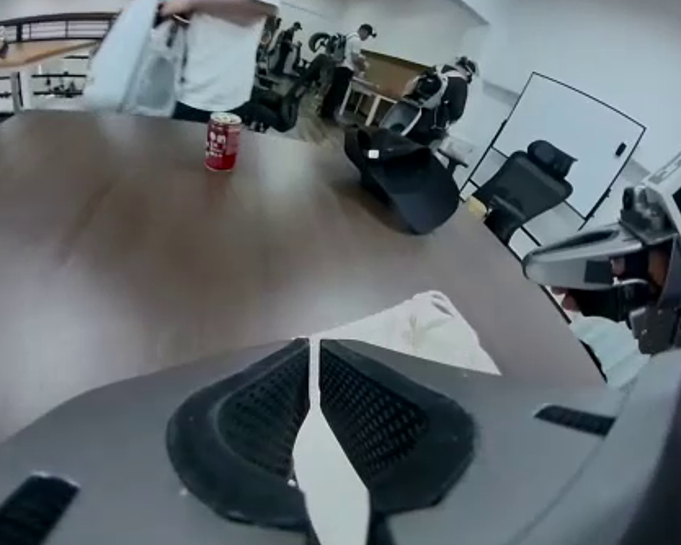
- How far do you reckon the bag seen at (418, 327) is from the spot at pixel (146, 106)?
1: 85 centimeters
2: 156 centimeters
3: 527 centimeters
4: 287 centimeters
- 1
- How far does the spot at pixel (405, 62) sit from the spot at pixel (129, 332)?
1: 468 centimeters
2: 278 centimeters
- 1
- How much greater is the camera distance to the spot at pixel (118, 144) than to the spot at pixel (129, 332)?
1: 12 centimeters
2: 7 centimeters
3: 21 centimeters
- 1
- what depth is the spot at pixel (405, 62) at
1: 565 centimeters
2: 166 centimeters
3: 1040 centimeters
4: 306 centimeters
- 4
